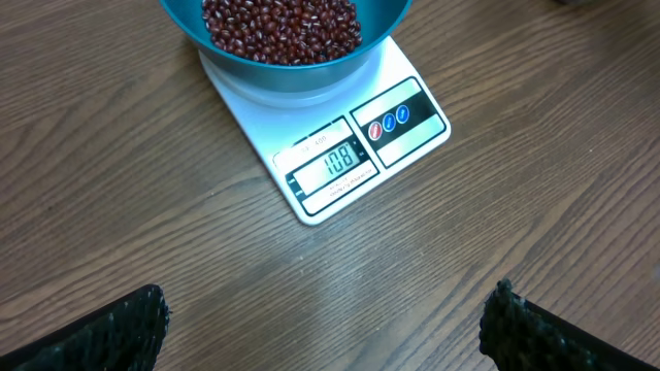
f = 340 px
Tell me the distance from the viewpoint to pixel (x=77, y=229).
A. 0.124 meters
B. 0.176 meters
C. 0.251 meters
C.
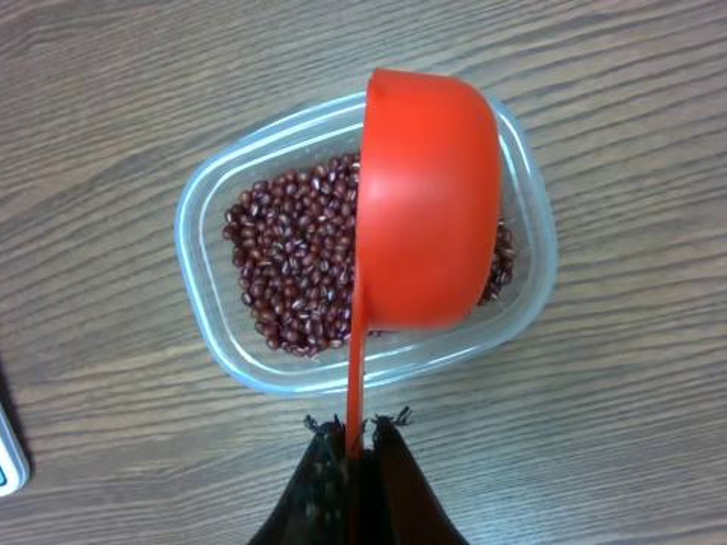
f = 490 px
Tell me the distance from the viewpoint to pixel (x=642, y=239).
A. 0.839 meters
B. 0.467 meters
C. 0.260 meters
C.
